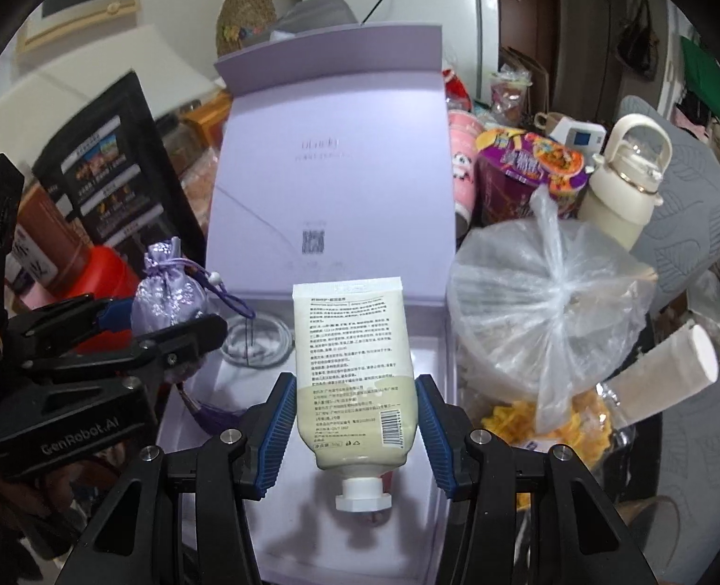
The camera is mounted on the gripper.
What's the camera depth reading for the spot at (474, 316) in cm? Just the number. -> 16.8
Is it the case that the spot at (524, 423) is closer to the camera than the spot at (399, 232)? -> Yes
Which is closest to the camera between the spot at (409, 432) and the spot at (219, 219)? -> spot at (409, 432)
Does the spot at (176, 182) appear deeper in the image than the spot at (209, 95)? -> No
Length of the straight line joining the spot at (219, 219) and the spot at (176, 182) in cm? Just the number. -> 6.1
